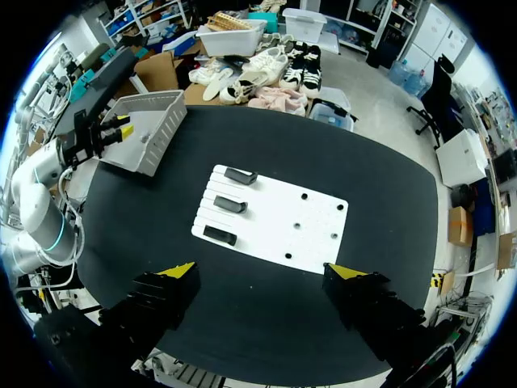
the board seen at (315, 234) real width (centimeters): 16
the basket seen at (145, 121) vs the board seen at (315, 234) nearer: board
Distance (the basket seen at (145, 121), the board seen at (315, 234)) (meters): 0.60
